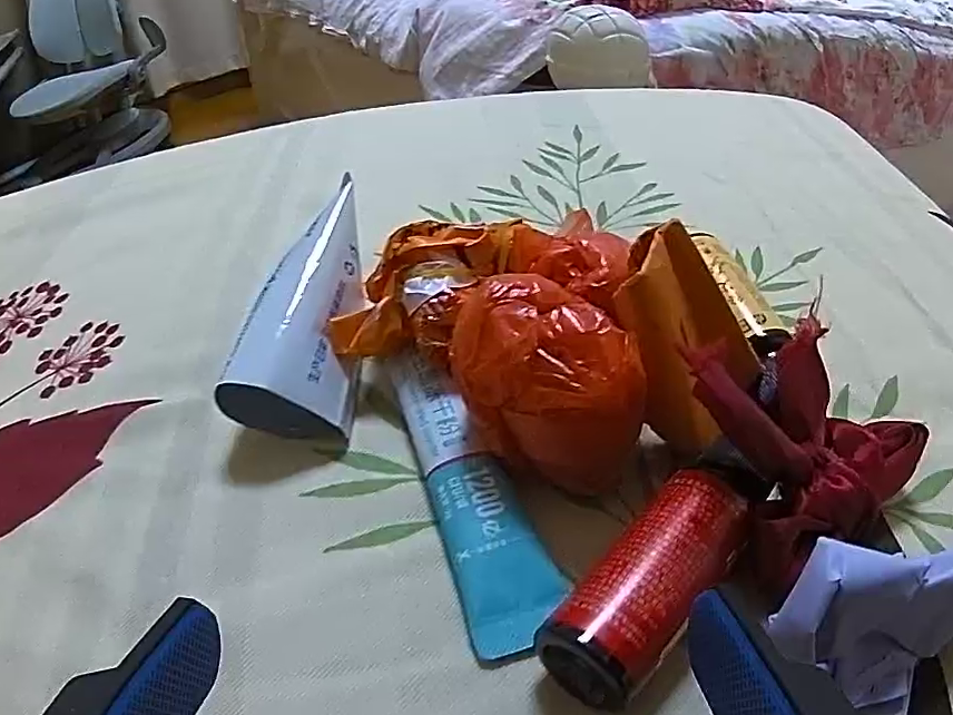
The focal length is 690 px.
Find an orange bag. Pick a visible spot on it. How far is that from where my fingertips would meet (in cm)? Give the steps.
Where the fingertips would meet: at (444, 599), depth ≈ 13.1 cm
Orange bag: at (550, 379), depth ≈ 14.1 cm
Ahead = object depth − fingertip depth = 14.1 − 13.1 = 1.0 cm
Right of the fingertips ≈ 2.2 cm
Down from the fingertips ≈ -4.3 cm
Distance = √(ahead² + right² + down²) = √(1.0² + 2.2² + (-4.3)²) = 4.9 cm
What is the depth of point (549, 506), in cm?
16.4
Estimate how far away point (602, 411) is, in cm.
14.0
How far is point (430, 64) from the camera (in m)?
0.624
